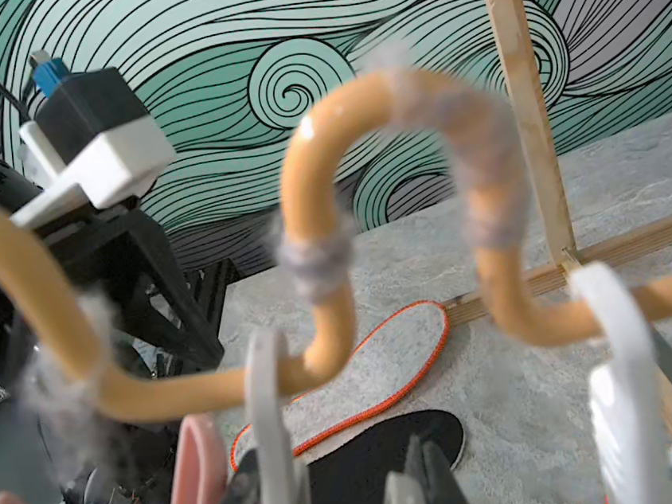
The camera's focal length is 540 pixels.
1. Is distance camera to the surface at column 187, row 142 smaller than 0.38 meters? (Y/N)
N
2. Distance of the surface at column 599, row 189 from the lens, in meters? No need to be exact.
0.63
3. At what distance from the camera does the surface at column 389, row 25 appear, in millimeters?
647
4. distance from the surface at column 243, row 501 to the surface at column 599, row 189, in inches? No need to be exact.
25
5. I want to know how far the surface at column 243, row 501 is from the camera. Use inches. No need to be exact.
4
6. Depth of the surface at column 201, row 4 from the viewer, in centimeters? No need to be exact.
62
